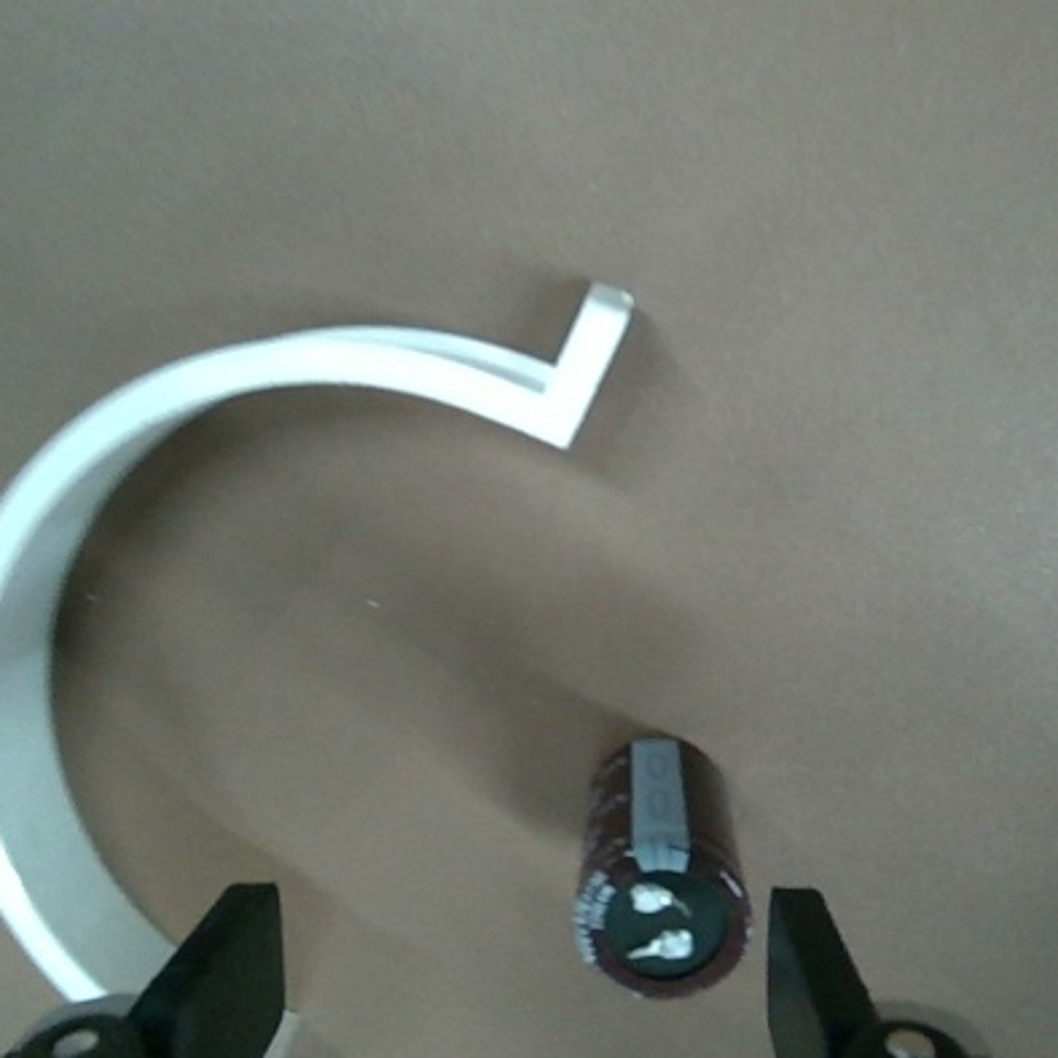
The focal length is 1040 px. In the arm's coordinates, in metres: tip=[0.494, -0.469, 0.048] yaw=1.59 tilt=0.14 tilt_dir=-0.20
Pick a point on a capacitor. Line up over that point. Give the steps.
Capacitor: pixel (661, 906)
Spot straight below the gripper: (545, 816)
Offset right in the picture ≈ 0.022 m
Offset up in the picture ≈ 0.010 m (measured parallel to the ground, though from here the point appears below the landing spot)
Picture right, in the arm's axes = (cos(yaw), sin(yaw)) = (cos(1.59), sin(1.59)) = (-0.019, 1.000)
Picture up, in the arm's axes = (-sin(yaw), cos(yaw)) = (-1.000, -0.019)
Move = offset right × picture right + offset up × picture up = 0.022 × (-0.019, 1.000) + 0.010 × (-1.000, -0.019) = (-0.010, 0.022) m
New position = tip + move = (0.494, -0.469) + (-0.010, 0.022) = (0.484, -0.447) m
Length of the move = √((-0.010)² + 0.022²) = 0.024 m
Lined up before moving (within 0.02 m)? 0.024 ≥ 0.02, so no
